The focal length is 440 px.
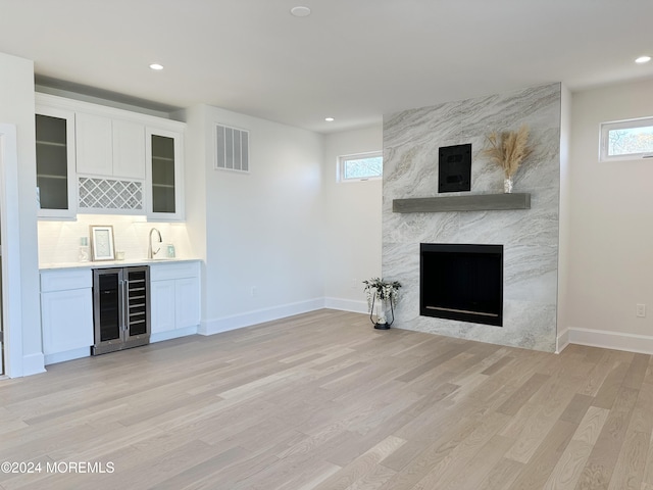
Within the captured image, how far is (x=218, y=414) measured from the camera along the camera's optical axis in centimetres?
291

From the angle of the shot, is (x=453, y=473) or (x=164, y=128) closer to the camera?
(x=453, y=473)

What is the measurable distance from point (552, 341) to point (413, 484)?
2.94 m

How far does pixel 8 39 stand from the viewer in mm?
3287

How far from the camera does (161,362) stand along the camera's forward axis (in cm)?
409

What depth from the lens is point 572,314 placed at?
479 centimetres

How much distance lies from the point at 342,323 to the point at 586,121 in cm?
365

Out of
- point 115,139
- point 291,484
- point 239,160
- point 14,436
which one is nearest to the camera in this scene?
point 291,484

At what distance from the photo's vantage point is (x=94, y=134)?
445 cm

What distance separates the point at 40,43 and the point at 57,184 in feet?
4.31

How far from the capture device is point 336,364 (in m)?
3.99

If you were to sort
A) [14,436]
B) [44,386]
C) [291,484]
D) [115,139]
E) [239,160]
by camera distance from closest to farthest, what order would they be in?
1. [291,484]
2. [14,436]
3. [44,386]
4. [115,139]
5. [239,160]

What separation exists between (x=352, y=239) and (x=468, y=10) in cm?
403

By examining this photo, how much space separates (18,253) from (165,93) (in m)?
2.17

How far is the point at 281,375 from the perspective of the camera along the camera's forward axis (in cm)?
370

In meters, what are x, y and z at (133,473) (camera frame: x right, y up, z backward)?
(-0.98, -1.16, -2.21)

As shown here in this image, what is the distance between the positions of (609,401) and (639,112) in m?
2.93

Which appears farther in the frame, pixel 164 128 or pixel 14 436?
pixel 164 128

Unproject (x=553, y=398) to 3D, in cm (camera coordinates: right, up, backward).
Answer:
(167, -113, -321)

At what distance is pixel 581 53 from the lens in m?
3.59

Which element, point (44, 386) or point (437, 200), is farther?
point (437, 200)

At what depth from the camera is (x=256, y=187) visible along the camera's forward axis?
19.0ft

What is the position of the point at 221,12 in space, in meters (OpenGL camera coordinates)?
(-0.69, 1.54, -2.89)
